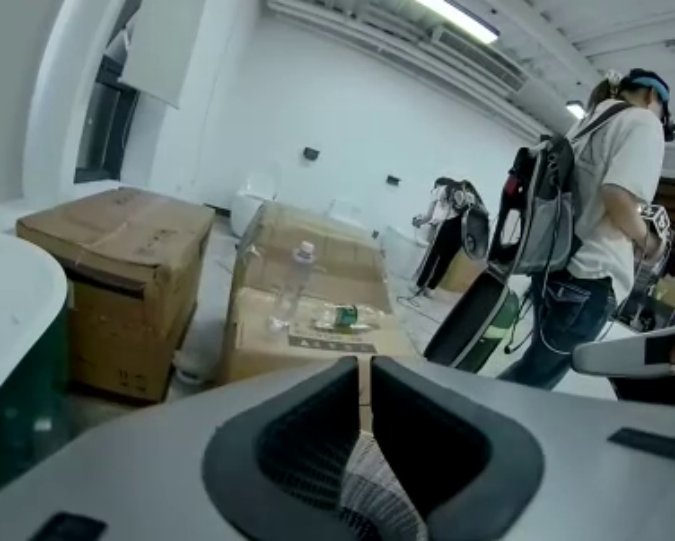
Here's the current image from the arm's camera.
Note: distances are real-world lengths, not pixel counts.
Any idea how far pixel <318, 268> is from pixel <191, 171>? -> about 1.96 metres
How far away does pixel <286, 54> sit from the point where this was shot? -> about 2.47 metres
Is pixel <191, 171> nearer the camera than pixel <218, 160> is? -> yep
Identify the one closer to the camera: pixel <318, 268> or pixel <494, 47>. -> pixel <318, 268>
Less than 7 metres from the camera: is that where pixel <228, 195> is? -> yep
how far pixel <228, 195> from pixel <218, 160> -> about 0.41 metres
Depth of pixel <212, 135> from the viewer? -> about 2.44 metres
Estimate, in the real 3D scene, the distance from pixel <494, 47> to pixel <212, 135>. -> about 3.09 metres
